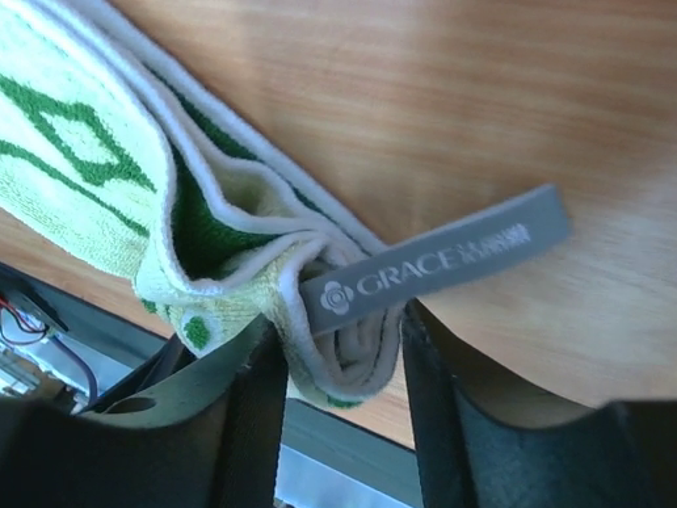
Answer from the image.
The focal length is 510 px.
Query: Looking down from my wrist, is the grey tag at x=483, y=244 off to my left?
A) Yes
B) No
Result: B
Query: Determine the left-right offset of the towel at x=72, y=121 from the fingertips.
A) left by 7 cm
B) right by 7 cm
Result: A
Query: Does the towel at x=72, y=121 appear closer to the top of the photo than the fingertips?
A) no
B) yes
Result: B
